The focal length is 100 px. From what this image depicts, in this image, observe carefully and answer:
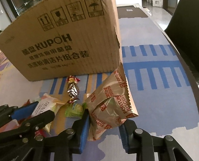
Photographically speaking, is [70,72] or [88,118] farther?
[70,72]

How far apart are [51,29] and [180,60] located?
9.31 inches

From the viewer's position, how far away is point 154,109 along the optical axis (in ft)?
0.43

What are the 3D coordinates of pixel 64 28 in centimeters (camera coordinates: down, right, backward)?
(-6.5, -4.4, -11.2)

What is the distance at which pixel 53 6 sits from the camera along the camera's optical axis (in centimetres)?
8.5

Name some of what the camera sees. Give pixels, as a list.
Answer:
- dark chair (198,35)

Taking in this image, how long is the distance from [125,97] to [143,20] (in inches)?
12.94

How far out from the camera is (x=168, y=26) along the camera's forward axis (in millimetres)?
520

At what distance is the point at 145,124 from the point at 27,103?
0.724ft

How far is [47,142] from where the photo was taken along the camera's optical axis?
63 mm

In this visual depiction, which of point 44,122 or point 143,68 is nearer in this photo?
point 44,122

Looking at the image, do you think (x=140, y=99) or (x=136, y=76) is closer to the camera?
(x=140, y=99)

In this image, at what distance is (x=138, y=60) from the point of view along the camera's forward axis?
191 millimetres

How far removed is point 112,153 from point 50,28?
7.15 inches

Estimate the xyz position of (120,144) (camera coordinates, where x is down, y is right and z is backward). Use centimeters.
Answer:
(8.5, 2.8, -11.7)

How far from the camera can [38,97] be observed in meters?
0.20

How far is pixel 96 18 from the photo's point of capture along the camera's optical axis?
102 mm

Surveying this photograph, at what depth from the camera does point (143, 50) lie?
0.671 feet
